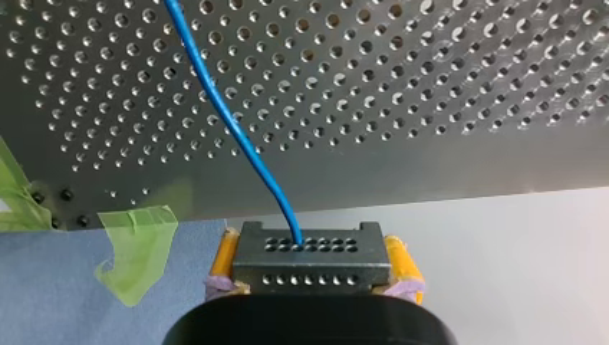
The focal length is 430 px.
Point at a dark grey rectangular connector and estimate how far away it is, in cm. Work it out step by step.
Pixel: (339, 263)
Opposite edges: (234, 257), (388, 259)
Apparent size = √((388 − 234)² + (259 − 257)²) = 154 px
True size ≈ 3.9 cm
Distance from the camera = focal length × true size ÷ apparent size = 430 × 3.9 ÷ 154 = 10.9 cm
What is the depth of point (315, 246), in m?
0.116
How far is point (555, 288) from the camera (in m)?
0.591
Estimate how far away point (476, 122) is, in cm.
32.1
